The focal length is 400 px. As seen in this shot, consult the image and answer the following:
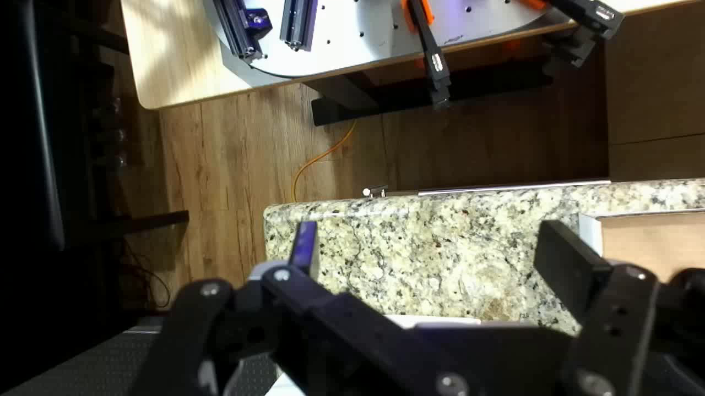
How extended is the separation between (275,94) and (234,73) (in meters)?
0.848

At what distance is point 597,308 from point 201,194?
1.451 meters

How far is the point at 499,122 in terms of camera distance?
116.8 cm

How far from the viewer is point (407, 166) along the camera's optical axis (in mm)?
1245

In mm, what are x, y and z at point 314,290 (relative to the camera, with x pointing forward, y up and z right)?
(108, -25, -11)

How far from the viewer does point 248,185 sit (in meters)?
1.376

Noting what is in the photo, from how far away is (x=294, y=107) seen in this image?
132.3 cm

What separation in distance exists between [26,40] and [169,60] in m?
0.695

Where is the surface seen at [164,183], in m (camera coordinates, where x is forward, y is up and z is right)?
(1.445, 0.053, -0.682)

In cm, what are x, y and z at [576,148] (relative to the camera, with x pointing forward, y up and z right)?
(112.6, 14.1, 61.6)

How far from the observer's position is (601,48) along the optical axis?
110.5 centimetres

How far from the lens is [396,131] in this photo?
1244 millimetres

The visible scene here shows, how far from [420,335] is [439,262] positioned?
1.019ft

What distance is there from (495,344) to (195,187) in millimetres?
1458

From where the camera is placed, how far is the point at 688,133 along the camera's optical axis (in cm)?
74.1

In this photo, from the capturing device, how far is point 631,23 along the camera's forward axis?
2.908 feet

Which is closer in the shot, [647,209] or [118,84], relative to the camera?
[647,209]

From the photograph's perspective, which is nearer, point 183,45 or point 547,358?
point 547,358

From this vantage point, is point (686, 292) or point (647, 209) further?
point (647, 209)

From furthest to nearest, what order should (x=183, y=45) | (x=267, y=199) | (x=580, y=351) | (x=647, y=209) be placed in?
1. (x=267, y=199)
2. (x=183, y=45)
3. (x=647, y=209)
4. (x=580, y=351)

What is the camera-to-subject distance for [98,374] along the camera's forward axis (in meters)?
1.526

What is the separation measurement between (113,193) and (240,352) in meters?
1.621

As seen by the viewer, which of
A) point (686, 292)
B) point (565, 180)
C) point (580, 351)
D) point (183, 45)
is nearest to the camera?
point (580, 351)
